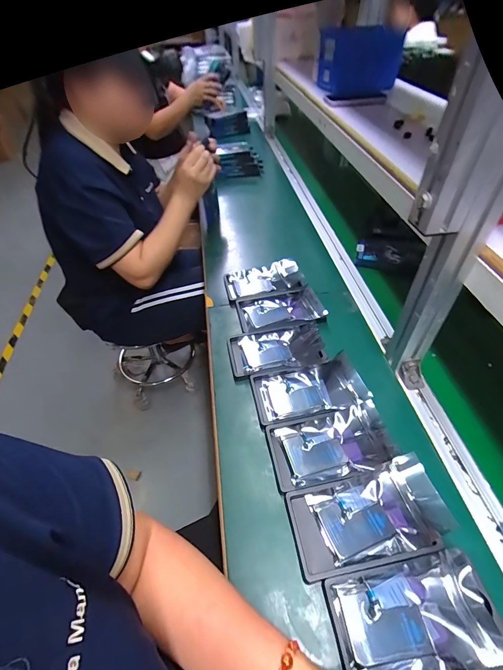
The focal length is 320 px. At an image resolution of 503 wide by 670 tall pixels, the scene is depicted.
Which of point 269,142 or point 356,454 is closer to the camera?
point 356,454

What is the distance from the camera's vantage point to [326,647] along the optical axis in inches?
12.49

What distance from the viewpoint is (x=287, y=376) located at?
20.88 inches

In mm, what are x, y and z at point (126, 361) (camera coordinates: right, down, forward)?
(-539, 116, 1387)

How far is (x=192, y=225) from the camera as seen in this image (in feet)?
4.936

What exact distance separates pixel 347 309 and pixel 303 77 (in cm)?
121.8

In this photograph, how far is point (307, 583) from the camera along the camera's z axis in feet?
1.138

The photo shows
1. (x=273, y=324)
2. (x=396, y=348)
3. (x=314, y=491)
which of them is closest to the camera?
(x=314, y=491)

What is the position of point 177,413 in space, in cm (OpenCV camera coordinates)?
(-29.4, 31.4, 128.3)

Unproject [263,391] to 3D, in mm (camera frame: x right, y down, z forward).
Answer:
(19, 91, 517)

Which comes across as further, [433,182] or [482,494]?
[482,494]

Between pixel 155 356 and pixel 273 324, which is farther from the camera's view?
pixel 155 356

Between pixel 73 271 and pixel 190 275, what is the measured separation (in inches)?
11.82

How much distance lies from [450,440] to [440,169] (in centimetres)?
35.8

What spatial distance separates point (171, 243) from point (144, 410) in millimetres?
757

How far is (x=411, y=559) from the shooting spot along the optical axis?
35.0 cm

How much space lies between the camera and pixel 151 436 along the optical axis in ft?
4.140

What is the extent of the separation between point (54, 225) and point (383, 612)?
2.919 feet

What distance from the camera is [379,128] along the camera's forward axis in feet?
2.688

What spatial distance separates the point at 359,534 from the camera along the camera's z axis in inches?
14.78

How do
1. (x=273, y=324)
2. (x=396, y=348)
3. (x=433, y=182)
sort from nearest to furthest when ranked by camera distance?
(x=433, y=182) → (x=396, y=348) → (x=273, y=324)

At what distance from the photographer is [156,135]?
4.775 ft

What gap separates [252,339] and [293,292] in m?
0.148
